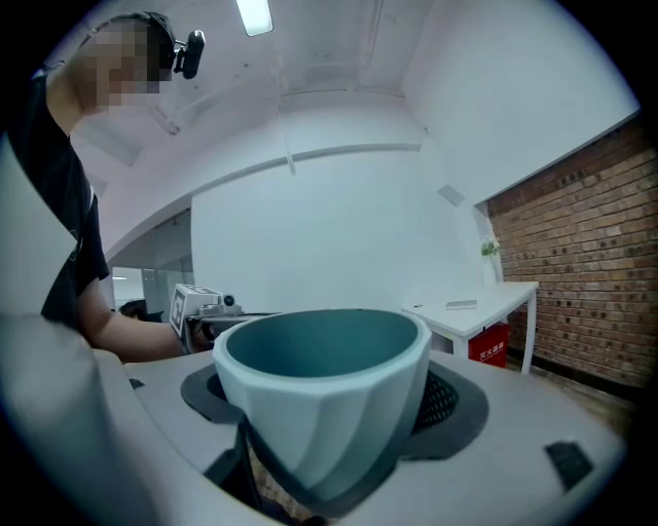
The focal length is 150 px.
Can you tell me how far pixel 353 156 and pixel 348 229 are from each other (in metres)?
0.669

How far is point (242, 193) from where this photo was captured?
3.648 feet

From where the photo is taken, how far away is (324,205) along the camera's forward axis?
111.0cm

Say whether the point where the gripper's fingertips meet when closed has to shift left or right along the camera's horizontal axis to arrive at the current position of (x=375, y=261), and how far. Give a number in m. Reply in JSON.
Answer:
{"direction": "right", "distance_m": 0.334}

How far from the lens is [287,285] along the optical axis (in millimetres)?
1063

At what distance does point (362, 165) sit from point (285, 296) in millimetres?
1198

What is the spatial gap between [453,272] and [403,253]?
19.72 inches

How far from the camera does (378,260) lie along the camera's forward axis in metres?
1.084

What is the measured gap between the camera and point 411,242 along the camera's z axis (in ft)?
3.602

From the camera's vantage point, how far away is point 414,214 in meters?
1.117

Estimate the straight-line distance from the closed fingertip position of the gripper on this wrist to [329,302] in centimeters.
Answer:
97.3

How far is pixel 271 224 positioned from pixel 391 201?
0.932m

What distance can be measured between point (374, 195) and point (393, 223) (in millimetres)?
260

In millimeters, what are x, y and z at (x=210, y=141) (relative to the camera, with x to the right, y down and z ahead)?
(-1269, -1319, 1133)

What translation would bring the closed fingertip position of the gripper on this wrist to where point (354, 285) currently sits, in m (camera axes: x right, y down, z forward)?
(0.176, 0.085, 0.962)

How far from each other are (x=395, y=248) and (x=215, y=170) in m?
1.712

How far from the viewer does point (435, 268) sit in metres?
1.086

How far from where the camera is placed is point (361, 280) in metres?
1.071

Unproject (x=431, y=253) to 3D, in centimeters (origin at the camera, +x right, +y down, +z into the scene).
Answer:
(79.7, -9.6, 109.5)

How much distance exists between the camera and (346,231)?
1.097m

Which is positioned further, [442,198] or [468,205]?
[442,198]

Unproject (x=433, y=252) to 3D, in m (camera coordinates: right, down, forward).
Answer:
(0.818, -0.105, 1.096)

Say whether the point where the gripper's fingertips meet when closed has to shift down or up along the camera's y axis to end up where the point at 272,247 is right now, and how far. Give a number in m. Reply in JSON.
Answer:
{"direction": "up", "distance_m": 0.186}
